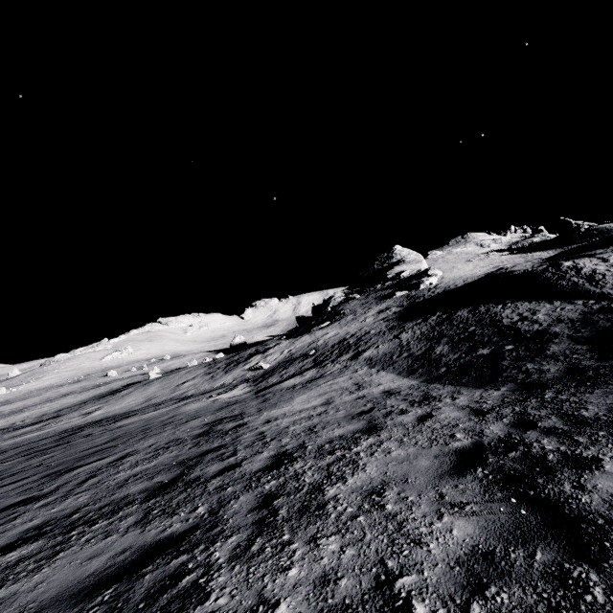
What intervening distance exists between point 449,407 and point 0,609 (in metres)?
7.46

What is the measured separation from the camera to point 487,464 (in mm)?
3846

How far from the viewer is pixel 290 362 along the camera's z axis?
25.3m

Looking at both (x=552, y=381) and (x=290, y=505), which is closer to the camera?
(x=290, y=505)

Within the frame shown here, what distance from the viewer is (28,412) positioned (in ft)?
133

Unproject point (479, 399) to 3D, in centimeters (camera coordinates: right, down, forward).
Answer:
(404, 218, 716)

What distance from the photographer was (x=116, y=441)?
1171 cm

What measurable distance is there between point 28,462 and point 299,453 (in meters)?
12.6

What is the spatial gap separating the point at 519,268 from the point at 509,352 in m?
17.8

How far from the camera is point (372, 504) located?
3.41 meters

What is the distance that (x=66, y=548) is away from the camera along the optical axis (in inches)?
159

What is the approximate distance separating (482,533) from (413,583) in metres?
0.81

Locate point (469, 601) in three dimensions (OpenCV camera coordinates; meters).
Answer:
(1.05, 1.90, 1.98)

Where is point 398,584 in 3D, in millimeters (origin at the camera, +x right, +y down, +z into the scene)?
(670, 2016, 2221)

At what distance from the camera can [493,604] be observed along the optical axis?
1.91 meters

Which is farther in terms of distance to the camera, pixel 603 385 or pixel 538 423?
pixel 603 385

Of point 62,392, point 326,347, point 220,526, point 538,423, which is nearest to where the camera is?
point 220,526

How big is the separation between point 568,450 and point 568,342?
8.30 meters

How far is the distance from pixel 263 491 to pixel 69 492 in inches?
205

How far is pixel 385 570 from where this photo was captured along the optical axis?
2385mm

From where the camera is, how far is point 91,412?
28312 mm

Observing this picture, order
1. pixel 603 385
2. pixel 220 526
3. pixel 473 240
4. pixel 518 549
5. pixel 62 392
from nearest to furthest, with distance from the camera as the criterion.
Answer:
pixel 518 549 → pixel 220 526 → pixel 603 385 → pixel 62 392 → pixel 473 240

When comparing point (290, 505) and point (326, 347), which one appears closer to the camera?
point (290, 505)
